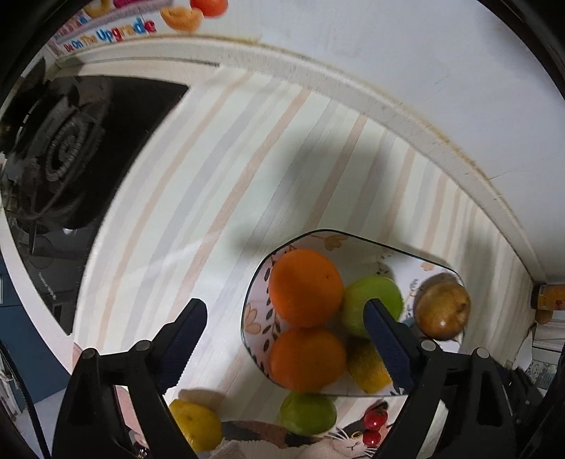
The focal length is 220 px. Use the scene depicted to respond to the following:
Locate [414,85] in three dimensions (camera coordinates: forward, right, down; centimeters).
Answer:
(16.1, 14.3, -16.8)

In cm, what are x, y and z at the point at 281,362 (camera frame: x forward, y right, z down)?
(15.0, -0.2, 9.6)

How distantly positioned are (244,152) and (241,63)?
0.15 m

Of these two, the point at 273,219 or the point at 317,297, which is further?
the point at 273,219

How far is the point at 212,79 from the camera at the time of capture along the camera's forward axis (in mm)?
227

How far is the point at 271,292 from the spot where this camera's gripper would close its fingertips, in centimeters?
2.5

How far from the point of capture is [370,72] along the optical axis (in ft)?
0.58

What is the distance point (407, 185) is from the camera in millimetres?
231

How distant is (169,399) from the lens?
0.18 meters

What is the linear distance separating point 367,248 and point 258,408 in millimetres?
211

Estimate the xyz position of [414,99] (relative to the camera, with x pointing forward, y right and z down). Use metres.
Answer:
(0.178, 0.150, -0.163)

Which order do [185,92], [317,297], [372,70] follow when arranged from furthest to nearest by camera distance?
[185,92]
[372,70]
[317,297]

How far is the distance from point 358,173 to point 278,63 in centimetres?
17.5

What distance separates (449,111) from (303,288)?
251 millimetres

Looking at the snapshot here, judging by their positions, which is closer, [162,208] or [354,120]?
[162,208]

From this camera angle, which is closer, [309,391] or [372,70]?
[309,391]

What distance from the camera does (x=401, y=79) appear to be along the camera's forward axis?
163mm

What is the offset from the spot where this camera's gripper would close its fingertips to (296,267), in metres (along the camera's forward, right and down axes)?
(0.022, 0.009, -0.015)

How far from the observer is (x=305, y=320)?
0.15 meters

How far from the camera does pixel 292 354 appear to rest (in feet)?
0.49

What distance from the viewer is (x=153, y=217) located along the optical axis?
0.20 m

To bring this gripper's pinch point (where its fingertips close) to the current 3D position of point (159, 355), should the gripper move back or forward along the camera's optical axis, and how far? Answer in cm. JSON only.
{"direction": "back", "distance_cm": 6.6}

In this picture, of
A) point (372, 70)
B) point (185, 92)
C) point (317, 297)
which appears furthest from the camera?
point (185, 92)

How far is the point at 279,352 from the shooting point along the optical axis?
0.15 m

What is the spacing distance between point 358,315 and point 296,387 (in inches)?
3.06

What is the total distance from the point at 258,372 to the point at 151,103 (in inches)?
14.33

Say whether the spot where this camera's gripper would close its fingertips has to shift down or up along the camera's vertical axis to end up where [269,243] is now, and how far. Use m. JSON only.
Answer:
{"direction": "up", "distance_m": 0.031}
